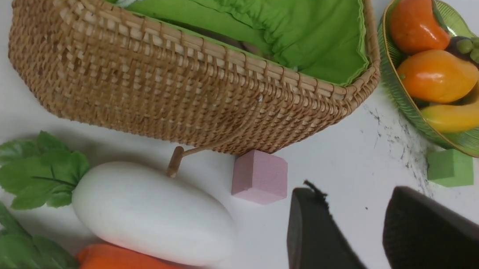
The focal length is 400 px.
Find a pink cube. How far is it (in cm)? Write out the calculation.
Location: (260, 168)
Edge pixels: (233, 175), (287, 179)
Span in pixels = sqrt((287 - 233)^2 + (179 - 175)^2) = 54 px
Actual span ≈ 4.8 cm
Depth = focal length * actual span / span in pixels = 400 * 4.8 / 54 = 35.6 cm
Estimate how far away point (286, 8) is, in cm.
39.3
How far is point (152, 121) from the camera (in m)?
0.31
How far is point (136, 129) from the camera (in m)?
0.33
